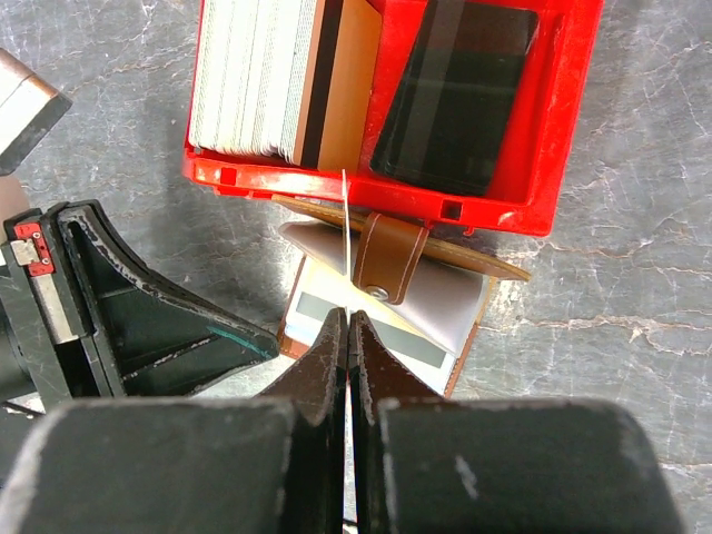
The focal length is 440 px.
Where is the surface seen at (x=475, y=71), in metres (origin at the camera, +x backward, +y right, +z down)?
(-0.214, 0.060, -0.097)

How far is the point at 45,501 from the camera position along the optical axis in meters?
0.030

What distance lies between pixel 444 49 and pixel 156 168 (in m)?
0.184

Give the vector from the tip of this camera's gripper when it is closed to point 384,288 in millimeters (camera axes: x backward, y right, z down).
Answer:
(-15, 13, -10)

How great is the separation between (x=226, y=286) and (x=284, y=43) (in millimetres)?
143

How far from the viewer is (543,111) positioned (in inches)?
5.86

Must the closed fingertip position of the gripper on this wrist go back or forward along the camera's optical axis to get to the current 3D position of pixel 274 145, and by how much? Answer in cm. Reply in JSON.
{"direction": "forward", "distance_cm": 4.6}

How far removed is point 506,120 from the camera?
21.3cm

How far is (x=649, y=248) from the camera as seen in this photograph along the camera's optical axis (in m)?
0.212

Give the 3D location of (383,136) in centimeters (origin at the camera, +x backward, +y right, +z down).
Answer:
(-23.0, 1.5, -7.0)

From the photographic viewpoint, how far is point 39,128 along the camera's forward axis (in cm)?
16.9

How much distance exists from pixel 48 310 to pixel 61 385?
0.100 ft

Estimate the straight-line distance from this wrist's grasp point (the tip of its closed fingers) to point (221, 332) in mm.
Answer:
99

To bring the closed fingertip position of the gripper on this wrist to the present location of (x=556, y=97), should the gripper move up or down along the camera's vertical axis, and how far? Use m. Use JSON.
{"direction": "up", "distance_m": 0.075}

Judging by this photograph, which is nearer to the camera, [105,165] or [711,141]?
[711,141]

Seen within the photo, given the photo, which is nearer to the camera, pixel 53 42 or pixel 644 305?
pixel 644 305

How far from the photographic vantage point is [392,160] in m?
0.228

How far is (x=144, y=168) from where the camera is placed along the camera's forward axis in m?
0.273

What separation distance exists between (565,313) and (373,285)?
12.0cm

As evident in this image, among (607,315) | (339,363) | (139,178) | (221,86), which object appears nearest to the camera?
(339,363)

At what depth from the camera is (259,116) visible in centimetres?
19.4

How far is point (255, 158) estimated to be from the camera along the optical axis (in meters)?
0.201

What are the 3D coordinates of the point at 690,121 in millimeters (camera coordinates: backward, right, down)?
(-203, 158, -69)

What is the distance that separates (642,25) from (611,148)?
0.188 ft

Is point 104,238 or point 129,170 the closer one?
point 104,238

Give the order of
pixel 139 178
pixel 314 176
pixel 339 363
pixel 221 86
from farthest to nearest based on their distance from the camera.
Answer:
pixel 139 178 → pixel 221 86 → pixel 314 176 → pixel 339 363

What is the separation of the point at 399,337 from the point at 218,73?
16.1 cm
